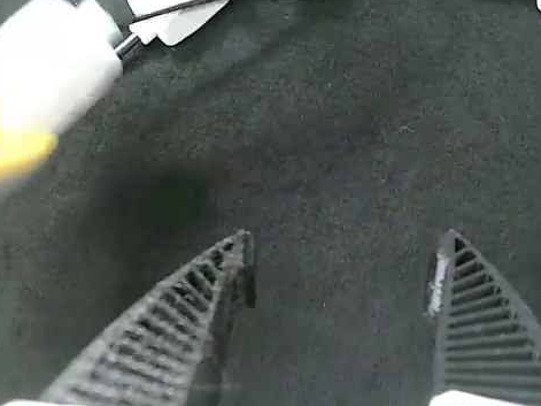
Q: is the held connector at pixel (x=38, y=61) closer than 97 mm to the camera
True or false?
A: False
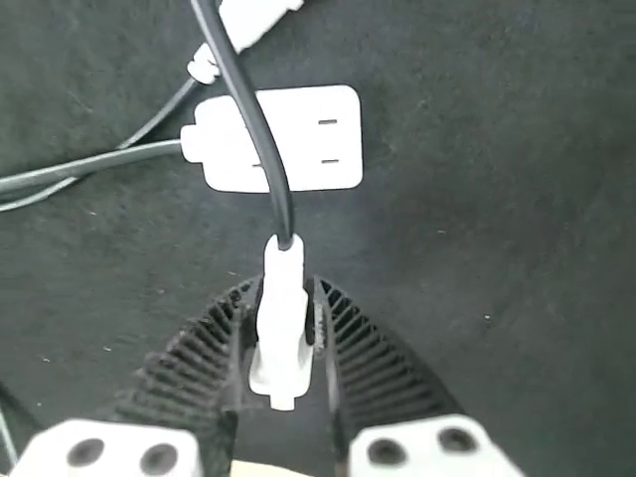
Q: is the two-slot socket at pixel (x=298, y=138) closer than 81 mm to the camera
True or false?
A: False
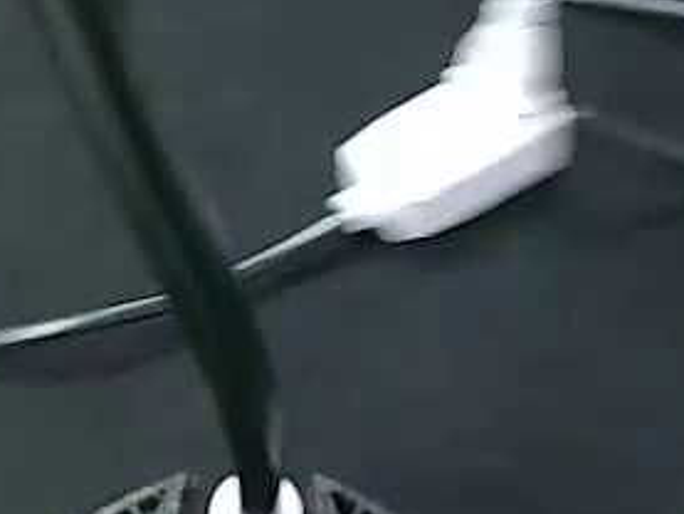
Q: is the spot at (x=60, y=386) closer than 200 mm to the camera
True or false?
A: False
